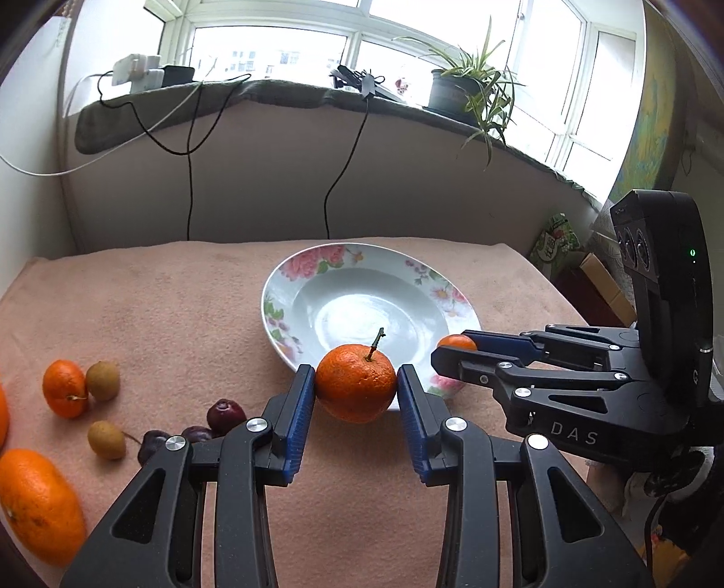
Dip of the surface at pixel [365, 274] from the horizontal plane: 30°
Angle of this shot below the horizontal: 38°
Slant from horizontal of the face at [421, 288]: 33°
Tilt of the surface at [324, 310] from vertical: 77°
